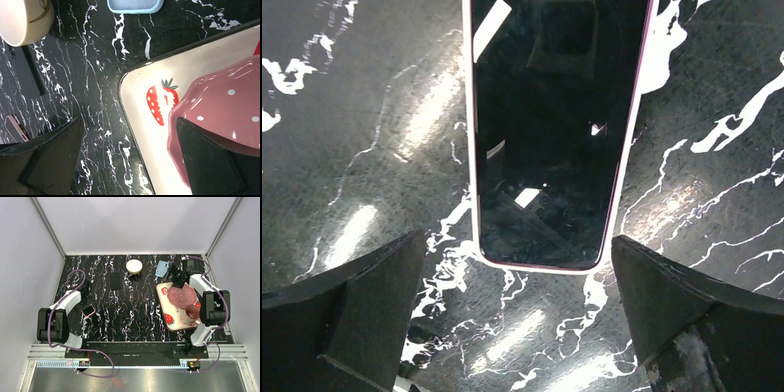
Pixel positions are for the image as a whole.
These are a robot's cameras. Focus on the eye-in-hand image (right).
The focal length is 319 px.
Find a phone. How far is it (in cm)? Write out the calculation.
Position in the image: (551, 139)
Edges: (468, 137), (632, 137)
Apparent size = 632 - 468 = 164 px
True size ≈ 7.5 cm
Distance = focal length * true size / apparent size = 319 * 7.5 / 164 = 14.6 cm
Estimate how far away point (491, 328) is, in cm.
22.6
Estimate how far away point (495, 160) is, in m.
0.15
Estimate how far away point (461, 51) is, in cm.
14.4
